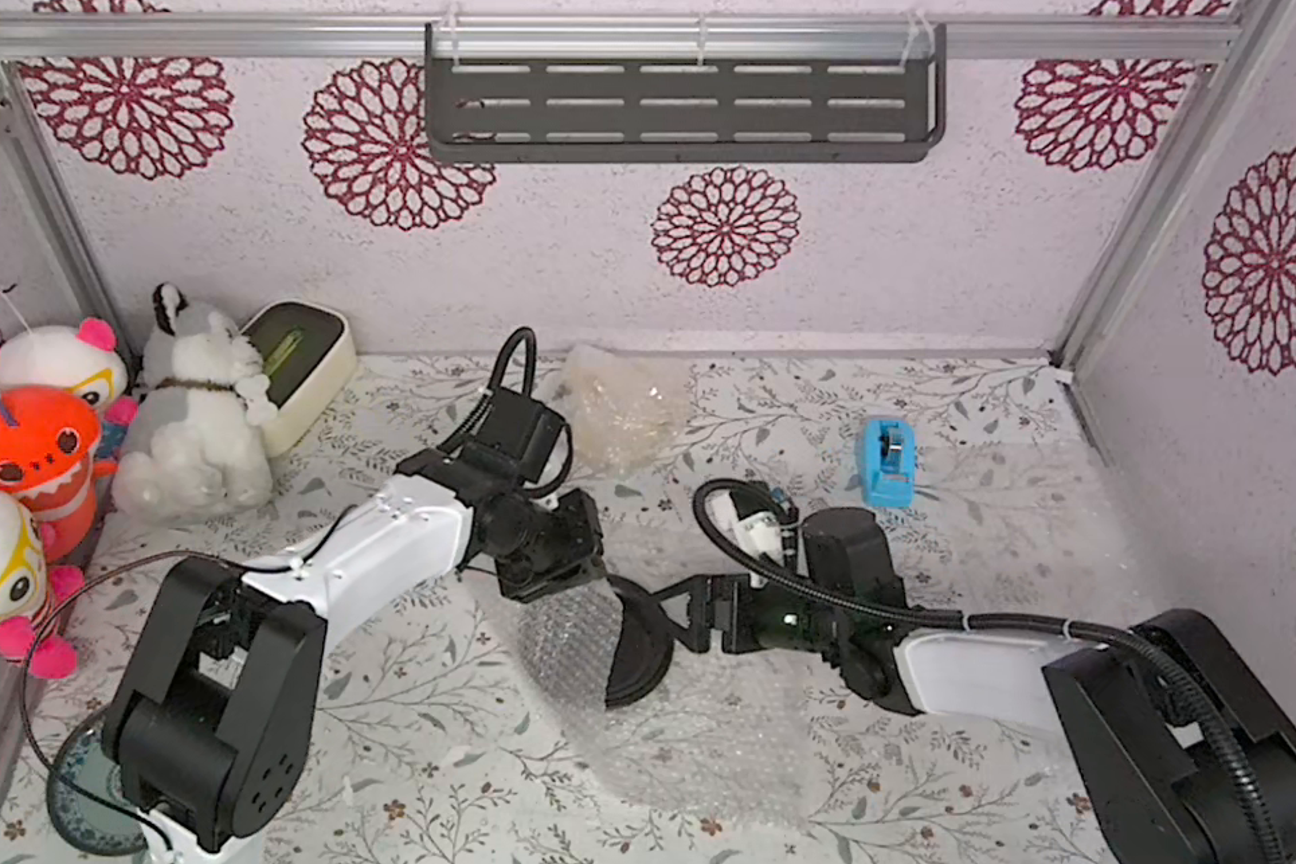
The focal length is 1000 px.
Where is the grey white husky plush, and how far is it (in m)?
(198, 446), 1.003 m
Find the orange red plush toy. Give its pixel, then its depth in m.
(32, 446), 0.907 m
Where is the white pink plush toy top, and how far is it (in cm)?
(85, 358), 96.0 cm
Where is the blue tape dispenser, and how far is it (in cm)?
(891, 450), 110.5 cm
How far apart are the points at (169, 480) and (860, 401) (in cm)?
78.4
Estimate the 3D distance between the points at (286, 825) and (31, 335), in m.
0.520
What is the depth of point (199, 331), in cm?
102.3
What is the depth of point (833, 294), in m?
1.229
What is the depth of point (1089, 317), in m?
1.214
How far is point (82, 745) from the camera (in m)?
0.914
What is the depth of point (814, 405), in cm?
120.4
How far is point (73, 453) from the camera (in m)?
0.920
